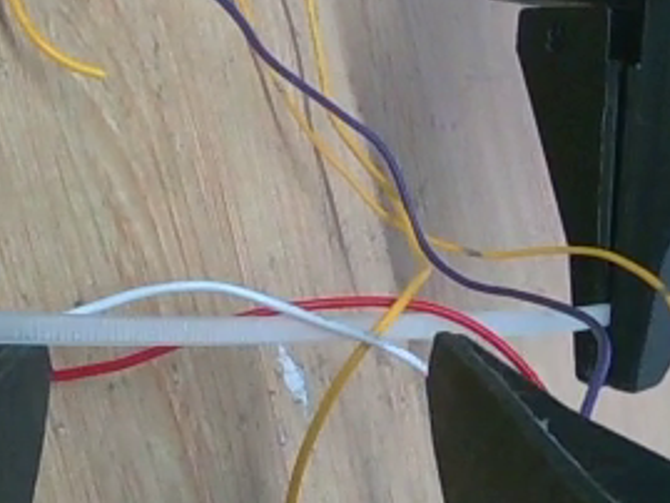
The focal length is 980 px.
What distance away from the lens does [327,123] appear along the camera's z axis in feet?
0.861

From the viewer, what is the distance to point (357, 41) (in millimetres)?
287

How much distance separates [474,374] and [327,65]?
0.160m

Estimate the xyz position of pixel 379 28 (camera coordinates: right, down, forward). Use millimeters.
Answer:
(13, -69, 303)

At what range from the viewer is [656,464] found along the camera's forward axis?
0.312ft

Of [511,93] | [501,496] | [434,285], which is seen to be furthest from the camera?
[511,93]

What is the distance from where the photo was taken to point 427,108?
31.9cm

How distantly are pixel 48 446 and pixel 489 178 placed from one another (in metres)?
0.224

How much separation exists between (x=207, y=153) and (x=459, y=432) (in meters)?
0.103

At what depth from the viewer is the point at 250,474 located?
204 mm

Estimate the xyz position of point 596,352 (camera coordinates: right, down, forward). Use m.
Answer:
(0.054, 0.021, 0.206)

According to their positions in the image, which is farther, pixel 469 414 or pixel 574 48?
pixel 574 48

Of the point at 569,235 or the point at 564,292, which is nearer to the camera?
the point at 569,235

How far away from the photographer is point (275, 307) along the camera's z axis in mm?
209

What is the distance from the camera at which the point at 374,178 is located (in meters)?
0.277

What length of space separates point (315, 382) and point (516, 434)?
0.431 ft

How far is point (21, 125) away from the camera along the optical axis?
0.168 metres

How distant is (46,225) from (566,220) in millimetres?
108

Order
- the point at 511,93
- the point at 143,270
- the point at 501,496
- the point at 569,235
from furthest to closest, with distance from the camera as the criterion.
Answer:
1. the point at 511,93
2. the point at 569,235
3. the point at 143,270
4. the point at 501,496

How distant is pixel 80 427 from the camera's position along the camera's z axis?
6.57 inches

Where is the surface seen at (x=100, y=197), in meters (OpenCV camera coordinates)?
(-0.044, -0.010, 0.182)

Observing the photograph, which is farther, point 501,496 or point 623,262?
point 623,262

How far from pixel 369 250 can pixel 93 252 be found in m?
0.104
